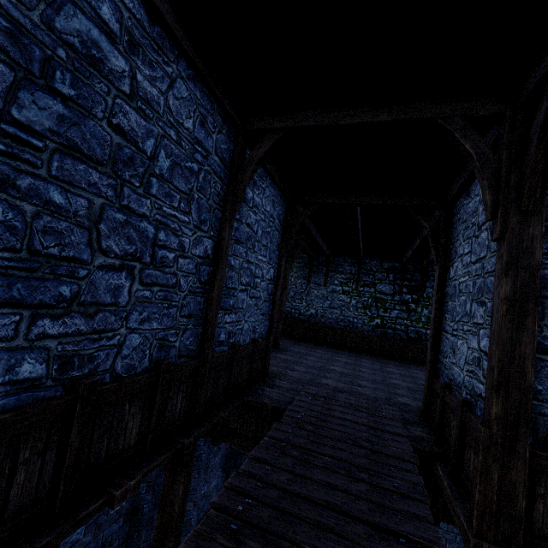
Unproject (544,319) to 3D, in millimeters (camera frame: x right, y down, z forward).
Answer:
(2994, 508, 3037)

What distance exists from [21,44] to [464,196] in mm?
6622

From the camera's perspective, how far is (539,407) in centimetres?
295

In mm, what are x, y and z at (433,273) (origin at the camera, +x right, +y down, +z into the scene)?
(8146, -22, 13977)

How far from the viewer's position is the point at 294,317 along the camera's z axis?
15953 millimetres

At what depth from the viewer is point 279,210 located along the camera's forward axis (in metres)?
7.00

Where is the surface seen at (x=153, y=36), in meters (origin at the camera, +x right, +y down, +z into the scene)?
(-1.24, -2.45, 2.82)

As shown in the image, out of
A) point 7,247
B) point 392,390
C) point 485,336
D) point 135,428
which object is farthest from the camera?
point 392,390

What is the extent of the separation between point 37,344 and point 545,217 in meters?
5.22

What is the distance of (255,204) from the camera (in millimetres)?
5605

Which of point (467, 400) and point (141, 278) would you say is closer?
point (141, 278)

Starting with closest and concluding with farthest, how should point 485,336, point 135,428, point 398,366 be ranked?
point 135,428
point 485,336
point 398,366

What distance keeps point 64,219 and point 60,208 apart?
90 millimetres

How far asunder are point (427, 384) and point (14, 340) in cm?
678

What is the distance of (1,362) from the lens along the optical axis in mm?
1935

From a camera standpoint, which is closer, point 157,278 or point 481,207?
point 157,278

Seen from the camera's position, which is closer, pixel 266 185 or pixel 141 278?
pixel 141 278

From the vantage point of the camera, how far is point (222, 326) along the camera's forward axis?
4875 mm

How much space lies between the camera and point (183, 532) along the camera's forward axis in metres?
6.54

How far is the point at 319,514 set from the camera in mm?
2547

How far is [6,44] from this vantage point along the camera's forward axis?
1770 mm

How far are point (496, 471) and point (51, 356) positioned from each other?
4.44 meters

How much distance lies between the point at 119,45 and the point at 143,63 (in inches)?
10.9
